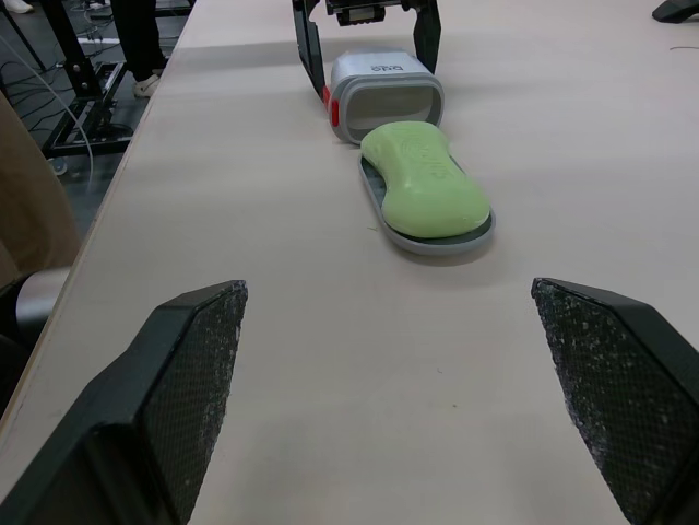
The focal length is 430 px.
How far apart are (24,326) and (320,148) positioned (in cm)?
24.0

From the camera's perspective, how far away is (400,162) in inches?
8.25

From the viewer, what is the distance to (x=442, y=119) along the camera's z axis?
0.317m

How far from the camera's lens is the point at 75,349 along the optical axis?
0.164m

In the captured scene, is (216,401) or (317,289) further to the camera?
(317,289)

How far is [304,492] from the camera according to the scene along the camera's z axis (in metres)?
0.116

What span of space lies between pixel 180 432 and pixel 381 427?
82 millimetres

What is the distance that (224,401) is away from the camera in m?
0.087

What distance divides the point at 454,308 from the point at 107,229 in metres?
0.176

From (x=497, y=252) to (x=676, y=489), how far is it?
0.483 feet

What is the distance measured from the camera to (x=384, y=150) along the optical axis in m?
0.222

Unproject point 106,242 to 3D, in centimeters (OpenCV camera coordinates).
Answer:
(-12.2, -0.9, 20.9)

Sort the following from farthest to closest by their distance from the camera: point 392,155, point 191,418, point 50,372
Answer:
point 392,155 → point 50,372 → point 191,418

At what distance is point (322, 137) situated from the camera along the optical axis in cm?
29.5

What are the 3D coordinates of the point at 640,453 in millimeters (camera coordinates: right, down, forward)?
(45, 31, 67)

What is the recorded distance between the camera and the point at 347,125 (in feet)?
0.880
